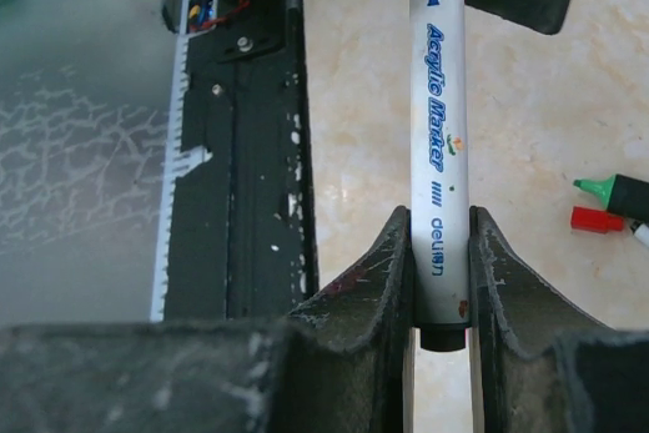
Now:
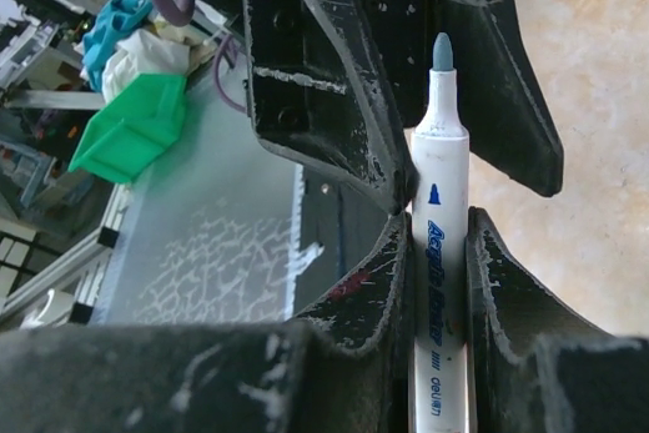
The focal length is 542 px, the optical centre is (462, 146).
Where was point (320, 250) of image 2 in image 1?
[207, 155]
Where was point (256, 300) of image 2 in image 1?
[122, 194]
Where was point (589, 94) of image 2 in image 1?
[512, 68]
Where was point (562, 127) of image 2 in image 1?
[482, 91]
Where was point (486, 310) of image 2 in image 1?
on the gripper
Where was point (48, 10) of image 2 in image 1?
out of view
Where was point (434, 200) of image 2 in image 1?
moved
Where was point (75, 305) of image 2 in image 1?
out of view
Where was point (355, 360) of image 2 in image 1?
on the gripper
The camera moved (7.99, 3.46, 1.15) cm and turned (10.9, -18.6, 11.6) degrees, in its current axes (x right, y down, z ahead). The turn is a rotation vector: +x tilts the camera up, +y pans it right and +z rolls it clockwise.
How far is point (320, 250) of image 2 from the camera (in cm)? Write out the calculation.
In image 1: (207, 155)
Lens distortion: small
Without the rotation = (207, 155) rotated by (-10.9, 18.6, -11.6) degrees = (411, 286)
Disparity in x = 411 - 320 = 91 px
Pixels from centre = 411 - 462 = -51 px
Depth = (focal length * move right - pixels from centre * move ahead) / disparity = (542 * 7.99 - (-51) * 1.15) / 91 = (4330.58 - (-58.65)) / 91 = 4389.23 / 91 = 48.2 cm
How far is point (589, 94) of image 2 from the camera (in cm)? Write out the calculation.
In image 1: (512, 68)
Lens distortion: small
Without the rotation = (512, 68) rotated by (-10.9, 18.6, -11.6) degrees = (691, 142)
Disparity in x = 691 - 589 = 102 px
Pixels from centre = 691 - 462 = 229 px
Depth = (focal length * move right - pixels from centre * move ahead) / disparity = (542 * 7.99 - 229 * 1.15) / 102 = (4330.58 - 263.35) / 102 = 4067.23 / 102 = 39.9 cm
